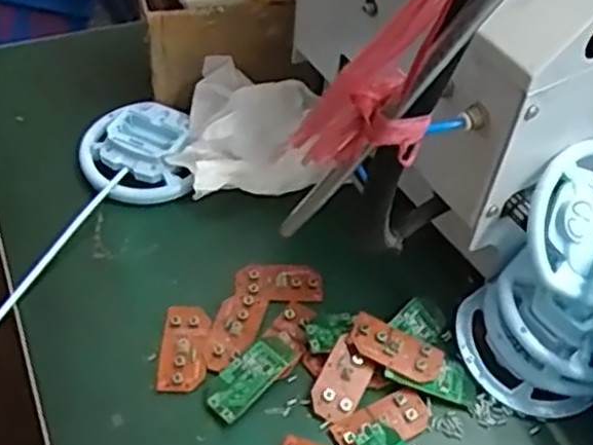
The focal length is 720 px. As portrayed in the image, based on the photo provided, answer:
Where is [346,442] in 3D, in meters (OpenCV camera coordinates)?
(0.030, 0.131, 0.438)

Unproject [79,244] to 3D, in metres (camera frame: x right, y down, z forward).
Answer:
(-0.155, 0.015, 0.525)

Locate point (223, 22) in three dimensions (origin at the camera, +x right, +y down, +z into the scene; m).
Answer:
(-0.058, -0.160, 0.568)

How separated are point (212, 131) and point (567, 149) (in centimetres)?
25.4

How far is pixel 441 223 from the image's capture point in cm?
47.4

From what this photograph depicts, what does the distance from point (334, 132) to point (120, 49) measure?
0.498 m

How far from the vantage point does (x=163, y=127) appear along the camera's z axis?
574 millimetres

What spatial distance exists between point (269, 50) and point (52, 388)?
309 millimetres

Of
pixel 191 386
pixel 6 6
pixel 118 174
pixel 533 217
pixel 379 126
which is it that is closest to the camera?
pixel 379 126

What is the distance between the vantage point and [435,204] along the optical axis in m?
0.471

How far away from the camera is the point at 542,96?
361 mm

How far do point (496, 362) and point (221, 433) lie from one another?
0.185m

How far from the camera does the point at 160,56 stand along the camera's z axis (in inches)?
23.05

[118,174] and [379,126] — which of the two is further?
[118,174]

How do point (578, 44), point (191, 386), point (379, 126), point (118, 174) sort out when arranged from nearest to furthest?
point (379, 126)
point (578, 44)
point (191, 386)
point (118, 174)

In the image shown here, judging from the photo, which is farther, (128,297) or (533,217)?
(128,297)

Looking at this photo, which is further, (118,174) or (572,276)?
(118,174)

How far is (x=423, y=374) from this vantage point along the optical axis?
46.2 centimetres

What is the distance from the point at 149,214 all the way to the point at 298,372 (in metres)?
0.175

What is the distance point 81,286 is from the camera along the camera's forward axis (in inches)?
19.83

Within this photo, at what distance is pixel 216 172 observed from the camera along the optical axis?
0.543 m

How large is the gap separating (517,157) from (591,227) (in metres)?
0.074

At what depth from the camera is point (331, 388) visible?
45.5cm
